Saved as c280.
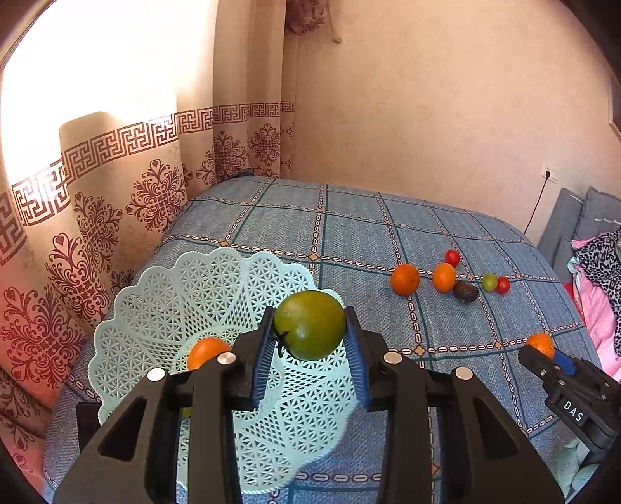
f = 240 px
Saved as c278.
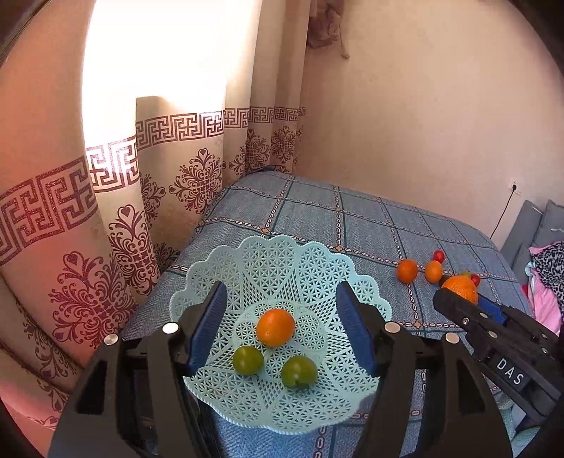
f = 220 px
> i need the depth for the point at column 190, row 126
0.32 m.
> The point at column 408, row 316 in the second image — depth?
0.25 m.
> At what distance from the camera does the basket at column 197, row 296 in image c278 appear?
0.20 m.
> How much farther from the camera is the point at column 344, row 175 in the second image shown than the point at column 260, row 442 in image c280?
1.01 m.
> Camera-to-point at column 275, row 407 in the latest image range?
0.14 m.
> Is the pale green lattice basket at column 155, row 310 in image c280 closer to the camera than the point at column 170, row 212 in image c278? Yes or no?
Yes.
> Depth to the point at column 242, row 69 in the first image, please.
0.44 m.
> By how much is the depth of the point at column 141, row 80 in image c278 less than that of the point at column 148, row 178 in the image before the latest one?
0.09 m.
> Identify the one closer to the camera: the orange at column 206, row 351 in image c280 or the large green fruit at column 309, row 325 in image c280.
The large green fruit.
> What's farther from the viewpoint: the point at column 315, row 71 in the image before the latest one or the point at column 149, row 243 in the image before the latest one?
The point at column 315, row 71 in the image before the latest one.
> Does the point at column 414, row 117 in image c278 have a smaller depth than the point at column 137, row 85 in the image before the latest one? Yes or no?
No.
